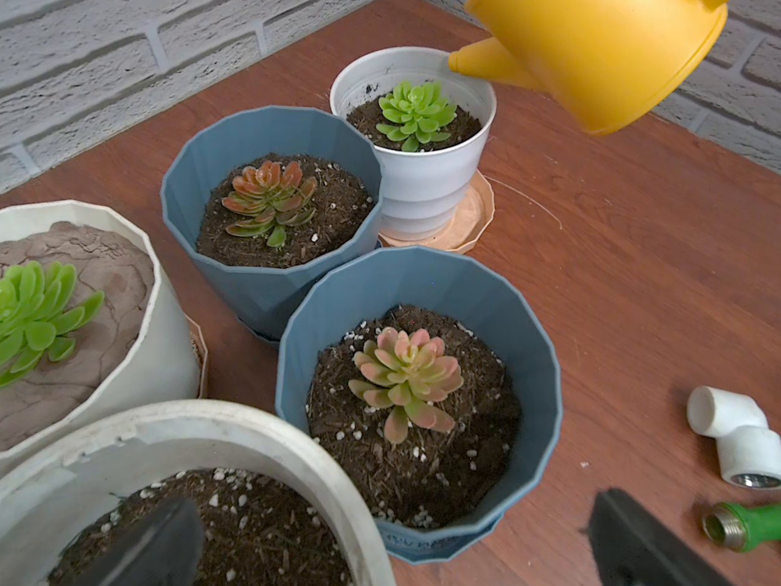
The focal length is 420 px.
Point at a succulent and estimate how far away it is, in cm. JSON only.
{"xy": [15, 322], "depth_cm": 20.0}
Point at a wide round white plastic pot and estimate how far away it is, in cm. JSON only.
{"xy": [155, 375], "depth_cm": 21.7}
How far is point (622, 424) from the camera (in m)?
0.318
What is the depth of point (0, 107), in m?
0.396
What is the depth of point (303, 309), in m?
0.217
